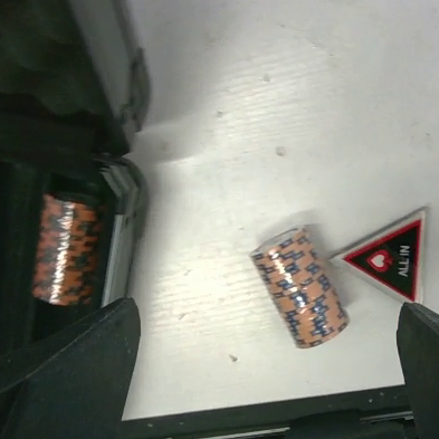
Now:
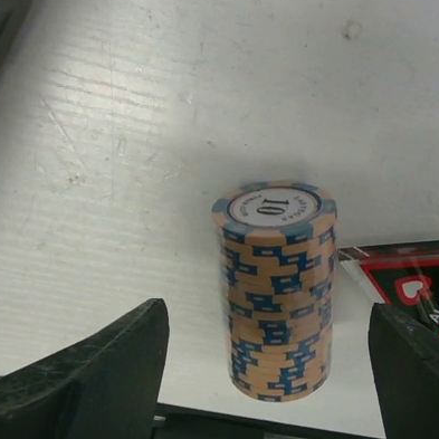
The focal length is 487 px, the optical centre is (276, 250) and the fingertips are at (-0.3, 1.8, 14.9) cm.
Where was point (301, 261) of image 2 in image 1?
[293, 255]
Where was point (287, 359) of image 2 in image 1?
[313, 312]
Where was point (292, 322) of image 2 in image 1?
[304, 289]
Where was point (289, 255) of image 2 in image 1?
[285, 253]
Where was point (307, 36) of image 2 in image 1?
[262, 162]
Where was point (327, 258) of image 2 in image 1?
[308, 251]
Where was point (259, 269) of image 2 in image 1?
[276, 267]
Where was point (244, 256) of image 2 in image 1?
[266, 263]
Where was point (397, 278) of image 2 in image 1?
[367, 258]
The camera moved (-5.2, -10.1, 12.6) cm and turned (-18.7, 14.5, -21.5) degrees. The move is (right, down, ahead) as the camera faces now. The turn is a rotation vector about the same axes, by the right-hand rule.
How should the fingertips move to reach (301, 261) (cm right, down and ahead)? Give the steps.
Same point in image 1: (293, 255)
Lens distortion: small
Corrected for the turn = (293, 255) rotated by (18.7, -14.5, 21.5) degrees = (196, 74)
Parallax in y = 74 - 261 = -187 px
Pixels from centre = 74 - 250 = -176 px
Depth = (focal length * move down - pixels from centre * move ahead) / parallax = (487 * (-10.1) - (-176) * 12.6) / (-187) = (-4918.7 - (-2217.6)) / (-187) = -2701.1 / (-187) = 14.4 cm
Right of the camera = (x - centre x) * depth / focal length = (301 - 276) * 14.4 / 487 = 0.7 cm
Down from the camera = (y - centre y) * depth / focal length = (261 - 250) * 14.4 / 487 = 0.3 cm
Offset = (right, down, depth) - fingertips = (0.7, 0.3, 14.4) - (-0.3, 1.8, 14.9) = (1.0, -1.5, -0.5) cm
Is that point where the fingertips would close? maybe
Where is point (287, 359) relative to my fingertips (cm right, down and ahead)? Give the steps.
Same point in image 1: (313, 312)
Lens distortion: small
Corrected for the turn = (313, 312) rotated by (18.7, -14.5, 21.5) degrees = (195, 140)
Parallax in y = 140 - 359 = -219 px
Pixels from centre = 140 - 250 = -110 px
Depth = (focal length * move down - pixels from centre * move ahead) / parallax = (487 * (-10.1) - (-110) * 12.6) / (-219) = (-4918.7 - (-1386)) / (-219) = -3532.7 / (-219) = 16.1 cm
Right of the camera = (x - centre x) * depth / focal length = (287 - 276) * 16.1 / 487 = 0.4 cm
Down from the camera = (y - centre y) * depth / focal length = (359 - 250) * 16.1 / 487 = 3.6 cm
Offset = (right, down, depth) - fingertips = (0.4, 3.6, 16.1) - (-0.3, 1.8, 14.9) = (0.7, 1.8, 1.2) cm
Is that point where the fingertips would close? no
